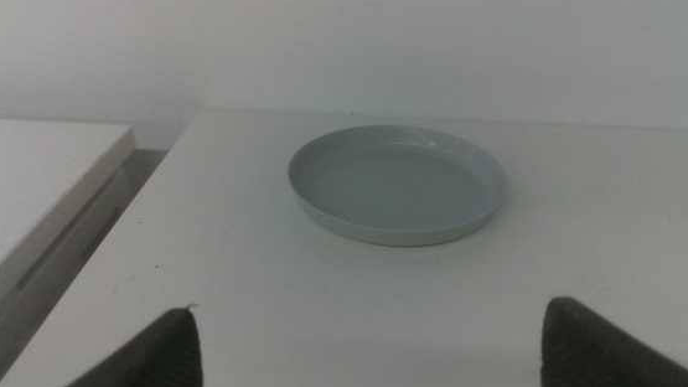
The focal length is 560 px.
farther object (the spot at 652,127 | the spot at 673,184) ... The spot at 652,127.
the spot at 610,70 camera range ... 57.4 cm.
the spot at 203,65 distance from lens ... 60.3 cm.
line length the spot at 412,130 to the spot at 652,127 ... 27.5 cm.
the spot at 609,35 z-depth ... 55.7 cm.
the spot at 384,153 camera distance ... 53.4 cm.
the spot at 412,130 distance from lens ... 54.0 cm.
